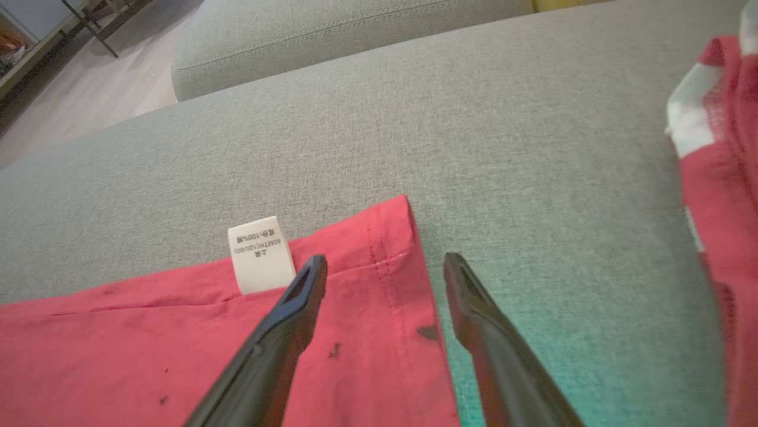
pixel of the care label	(259, 253)
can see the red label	0
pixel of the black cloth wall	not in this picture
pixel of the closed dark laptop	not in this picture
